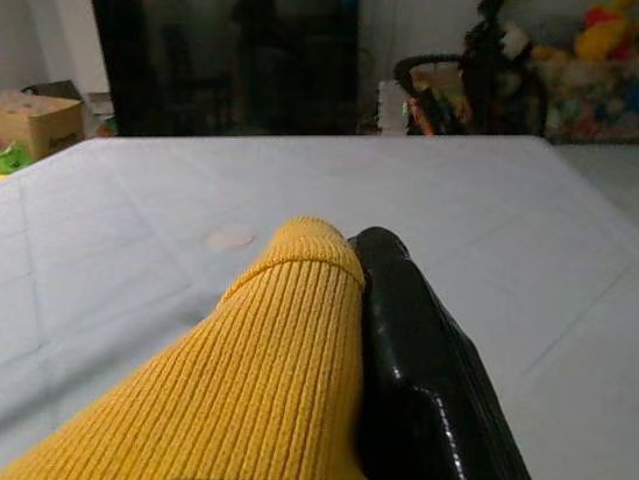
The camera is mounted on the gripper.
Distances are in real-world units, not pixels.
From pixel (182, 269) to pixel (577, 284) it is 0.292 m.
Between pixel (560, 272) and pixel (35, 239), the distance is 0.444 m.
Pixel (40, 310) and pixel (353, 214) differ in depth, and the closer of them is pixel (40, 310).
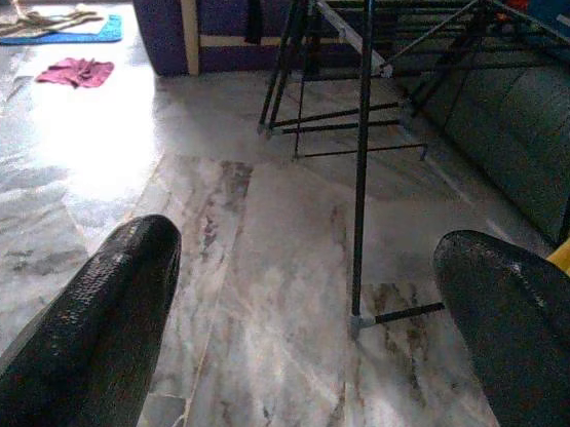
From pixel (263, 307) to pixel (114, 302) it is 0.888 m.
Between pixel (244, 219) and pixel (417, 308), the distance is 0.487 m.
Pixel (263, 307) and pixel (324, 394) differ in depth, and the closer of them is pixel (324, 394).
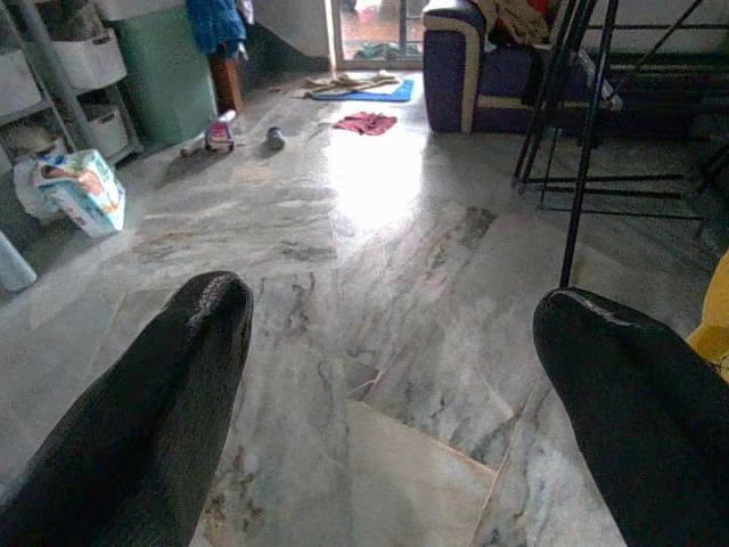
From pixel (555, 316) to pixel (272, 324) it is 1.093 m.
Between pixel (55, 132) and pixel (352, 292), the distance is 1.199 m.
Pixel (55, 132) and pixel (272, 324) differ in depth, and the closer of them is pixel (272, 324).
